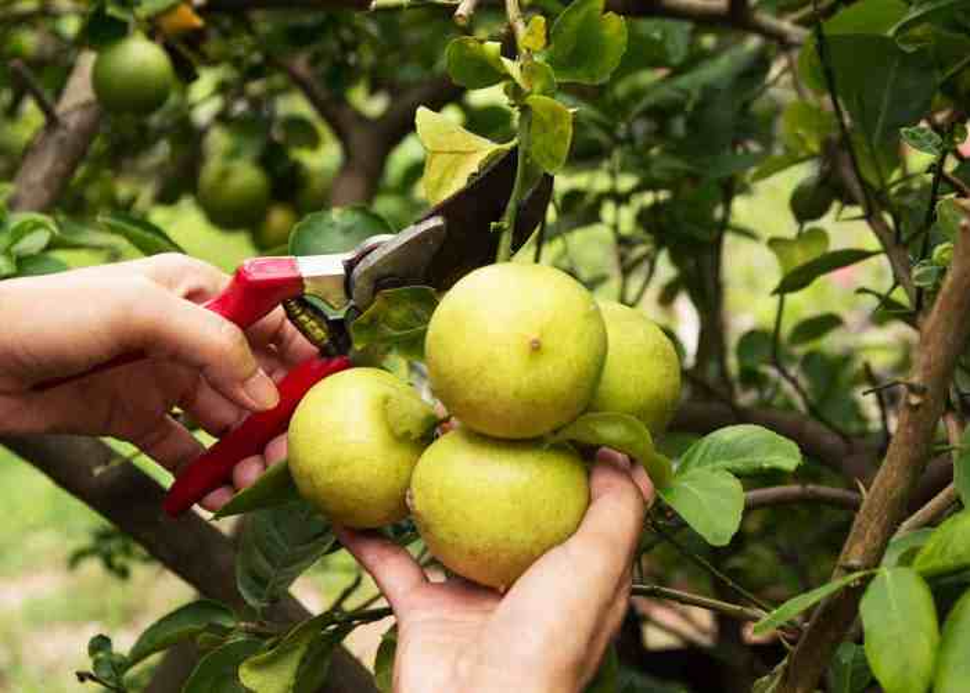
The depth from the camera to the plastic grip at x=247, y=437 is 93.8 cm.
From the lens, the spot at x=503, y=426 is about 76.8 cm away.
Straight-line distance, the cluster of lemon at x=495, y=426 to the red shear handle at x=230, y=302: 18.9 cm.
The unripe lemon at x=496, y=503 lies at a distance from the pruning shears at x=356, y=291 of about 15.3 cm.
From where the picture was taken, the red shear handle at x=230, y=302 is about 91.0 cm away.
